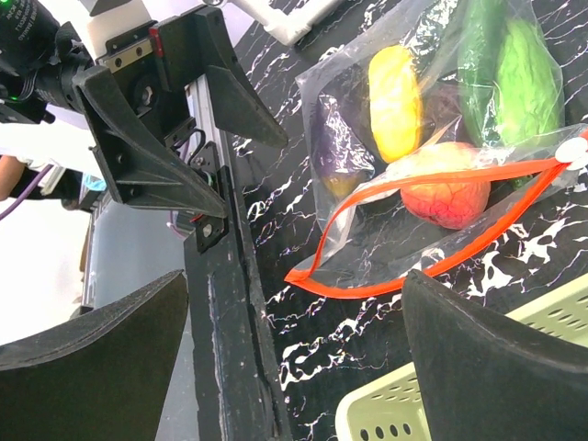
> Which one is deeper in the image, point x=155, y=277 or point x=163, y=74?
point x=155, y=277
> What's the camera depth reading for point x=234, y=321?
50.4 cm
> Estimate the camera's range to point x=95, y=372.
8.1 cm
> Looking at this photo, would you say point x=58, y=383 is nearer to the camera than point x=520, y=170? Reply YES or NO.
YES
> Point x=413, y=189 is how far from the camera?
29.1 cm
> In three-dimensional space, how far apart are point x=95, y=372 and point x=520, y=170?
24.0 cm
